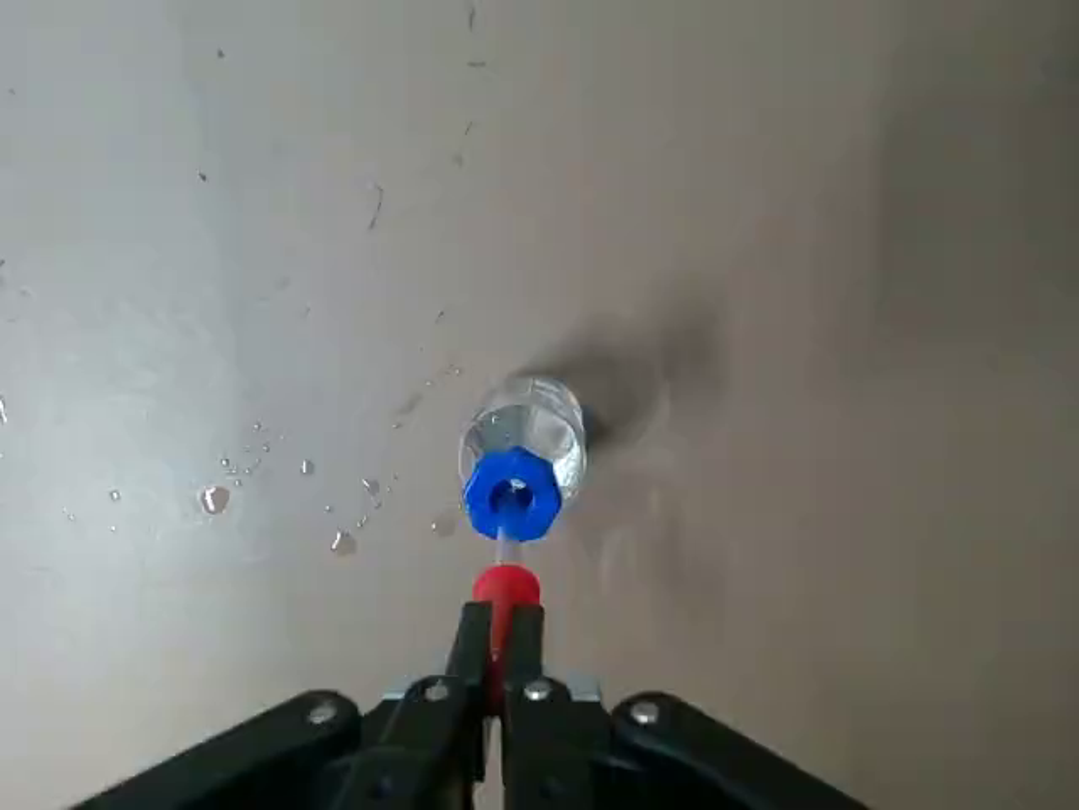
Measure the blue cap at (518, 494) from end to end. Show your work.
Real size ≈ 3.5 cm
Endpoints: (464, 494), (558, 494)
Size in pixels = 558 - 464 = 94 px
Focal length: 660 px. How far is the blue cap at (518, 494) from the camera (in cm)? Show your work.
Depth = focal length · real size / size in pixels = 660 · 3.5 / 94 = 24.6 cm
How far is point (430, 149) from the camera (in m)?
0.311
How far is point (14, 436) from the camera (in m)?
0.351
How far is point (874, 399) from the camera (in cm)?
33.6
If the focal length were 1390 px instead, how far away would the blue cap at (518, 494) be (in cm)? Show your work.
Depth = focal length · real size / size in pixels = 1390 · 3.5 / 94 = 51.8 cm
